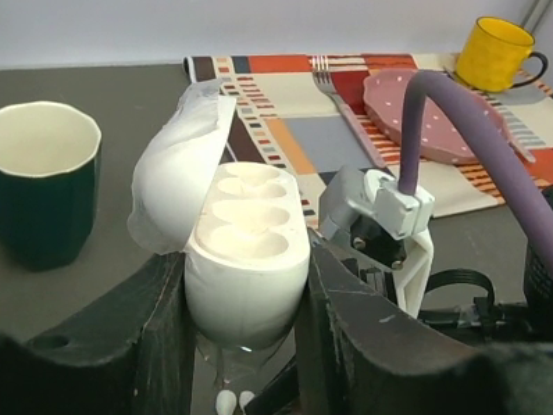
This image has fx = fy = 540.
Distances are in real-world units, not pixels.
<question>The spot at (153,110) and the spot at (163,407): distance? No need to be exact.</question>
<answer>556 millimetres</answer>
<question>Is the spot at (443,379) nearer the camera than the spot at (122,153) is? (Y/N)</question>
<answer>Y</answer>
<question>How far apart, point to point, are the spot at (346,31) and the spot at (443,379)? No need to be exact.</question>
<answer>836 millimetres</answer>
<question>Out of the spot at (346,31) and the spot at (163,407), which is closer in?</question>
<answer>The spot at (163,407)</answer>
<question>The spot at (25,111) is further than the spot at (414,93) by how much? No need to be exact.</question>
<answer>203 millimetres</answer>
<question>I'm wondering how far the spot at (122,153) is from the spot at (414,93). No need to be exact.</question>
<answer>417 millimetres</answer>
